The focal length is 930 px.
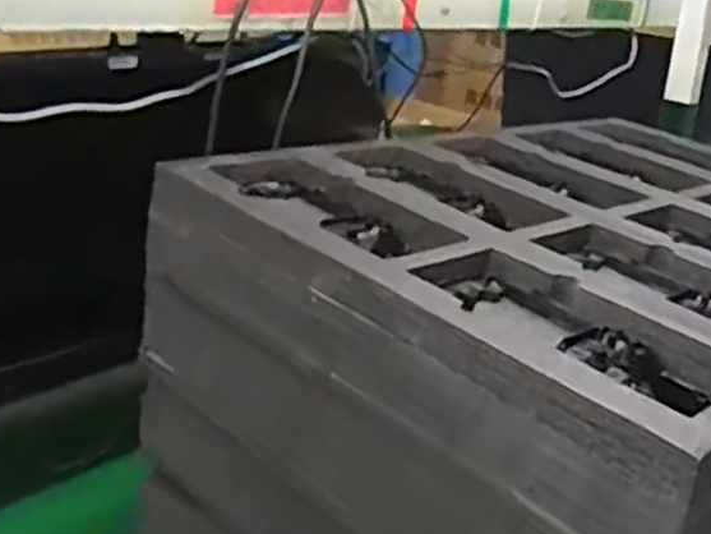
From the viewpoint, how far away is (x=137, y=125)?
0.975 metres

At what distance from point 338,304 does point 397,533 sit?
0.132 meters

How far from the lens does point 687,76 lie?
1293 millimetres

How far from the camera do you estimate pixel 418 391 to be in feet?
1.664

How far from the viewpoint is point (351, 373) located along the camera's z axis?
0.553 m

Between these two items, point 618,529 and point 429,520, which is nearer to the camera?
point 618,529

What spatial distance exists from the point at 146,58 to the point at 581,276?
0.580m

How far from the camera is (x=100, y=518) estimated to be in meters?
0.787

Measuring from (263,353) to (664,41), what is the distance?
944 mm

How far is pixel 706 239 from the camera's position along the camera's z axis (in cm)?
70.8

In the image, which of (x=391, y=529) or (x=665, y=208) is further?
(x=665, y=208)

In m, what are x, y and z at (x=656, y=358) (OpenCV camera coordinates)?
(0.166, 0.051, 0.503)

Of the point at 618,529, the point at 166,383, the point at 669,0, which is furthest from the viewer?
the point at 669,0

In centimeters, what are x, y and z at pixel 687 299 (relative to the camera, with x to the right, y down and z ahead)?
(21.8, 2.2, 59.5)

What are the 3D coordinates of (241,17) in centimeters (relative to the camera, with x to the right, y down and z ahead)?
(-8.4, -18.4, 68.7)

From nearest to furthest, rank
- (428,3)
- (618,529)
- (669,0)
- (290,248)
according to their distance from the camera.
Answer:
(618,529)
(290,248)
(428,3)
(669,0)

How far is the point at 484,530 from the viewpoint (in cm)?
48.3

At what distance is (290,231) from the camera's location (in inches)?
22.48

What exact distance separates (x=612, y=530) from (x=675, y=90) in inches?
40.32

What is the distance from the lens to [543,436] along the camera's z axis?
1.464ft

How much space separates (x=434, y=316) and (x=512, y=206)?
251 millimetres

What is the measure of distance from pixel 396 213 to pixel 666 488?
12.08 inches

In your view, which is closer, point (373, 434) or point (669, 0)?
point (373, 434)
